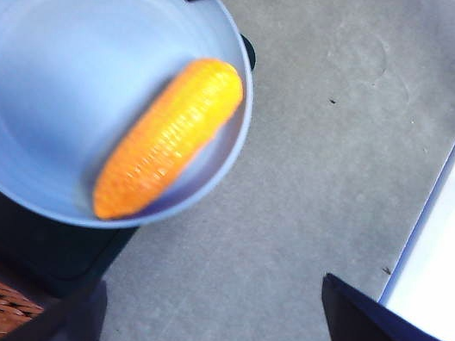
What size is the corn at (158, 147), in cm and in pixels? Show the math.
Actual size ≈ 13.8 cm
Opposite edges: (97, 216), (231, 65)
Size in the image = √((231 - 97)² + (216 - 65)²) = 202 px
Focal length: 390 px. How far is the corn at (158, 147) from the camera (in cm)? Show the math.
Depth = focal length · actual size / size in the image = 390 · 13.8 / 202 = 26.6 cm
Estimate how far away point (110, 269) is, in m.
0.30
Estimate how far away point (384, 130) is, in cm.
38.0
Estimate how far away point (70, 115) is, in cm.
27.4
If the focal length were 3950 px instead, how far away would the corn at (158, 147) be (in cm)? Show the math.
Depth = focal length · actual size / size in the image = 3950 · 13.8 / 202 = 269.9 cm
